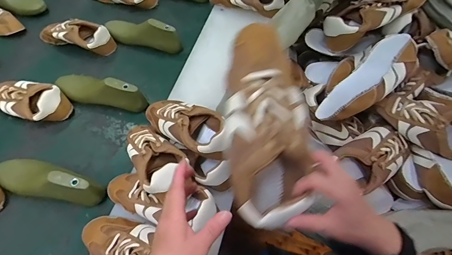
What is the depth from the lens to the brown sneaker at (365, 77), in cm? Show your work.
Edge pixels: (321, 120), (413, 40)
Actual size parallel to the image plane ≈ 24.6 cm
Size in pixels = √((413 - 321)² + (120 - 40)²) = 122 px
Focal length ≈ 280 px
Distance = focal length · actual size / size in pixels = 280 · 24.6 / 122 = 56.5 cm
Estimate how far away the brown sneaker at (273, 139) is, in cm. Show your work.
Edge pixels: (258, 23), (276, 227)
Actual size parallel to the image plane ≈ 25.3 cm
Size in pixels = √((276 - 258)² + (227 - 23)²) = 205 px
Distance = focal length · actual size / size in pixels = 280 · 25.3 / 205 = 34.6 cm
